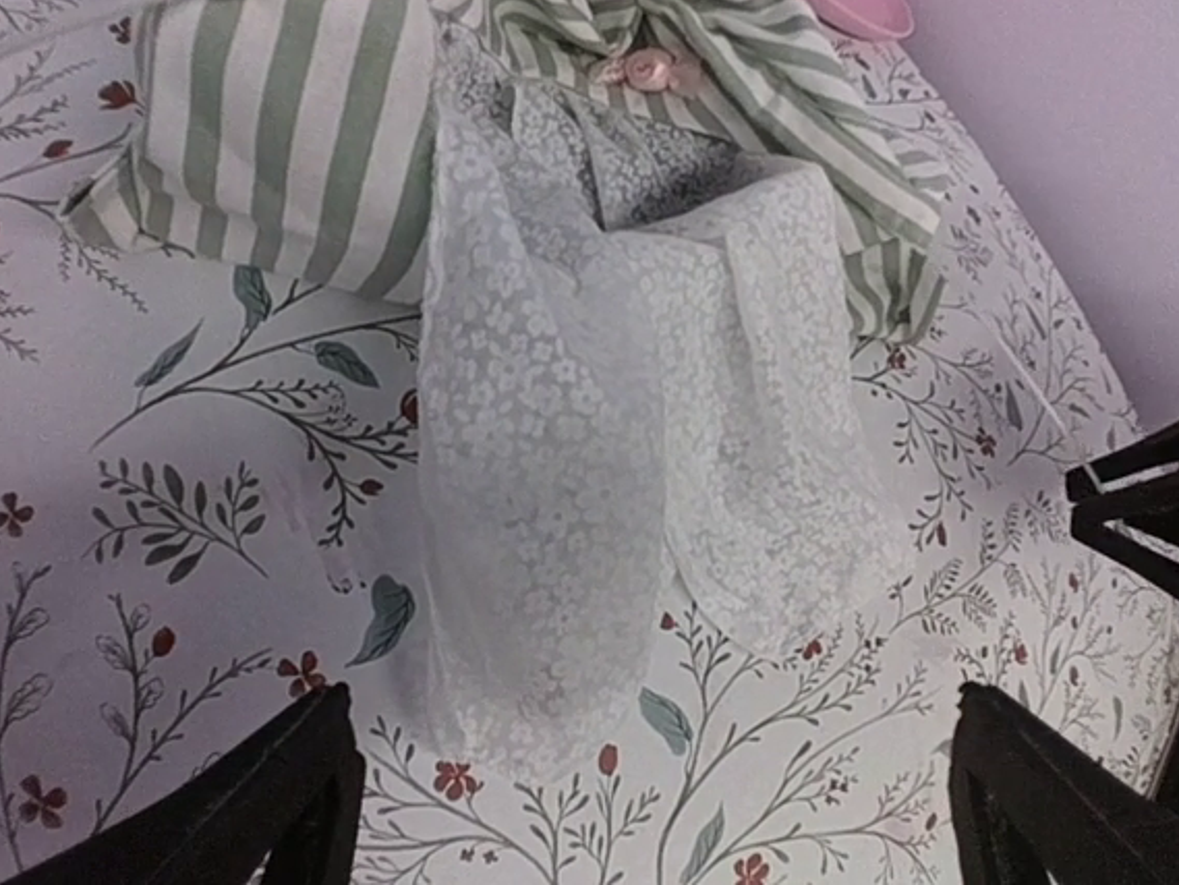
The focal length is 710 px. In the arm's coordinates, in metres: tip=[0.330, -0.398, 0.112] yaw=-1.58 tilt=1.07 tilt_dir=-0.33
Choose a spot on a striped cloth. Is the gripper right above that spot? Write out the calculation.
Striped cloth: pixel (278, 150)
Spot straight below the gripper: (463, 739)
Gap right in the picture ~ -0.080 m
Gap up in the picture ~ 0.109 m
Picture right, in the arm's axes = (cos(yaw), sin(yaw)) = (cos(-1.58), sin(-1.58)) = (-0.009, -1.000)
Picture up, in the arm's axes = (-sin(yaw), cos(yaw)) = (1.000, -0.009)
Move = gap right * picture right + gap up * picture up = -0.080 * (-0.009, -1.000) + 0.109 * (1.000, -0.009) = (0.110, 0.079) m
Goal = tip + move = (0.330, -0.398) + (0.110, 0.079) = (0.440, -0.319) m
Length of the move = sqrt(0.110**2 + 0.079**2) = 0.135 m
Lined up (within 0.02 m)? 0.135 >= 0.02, so no
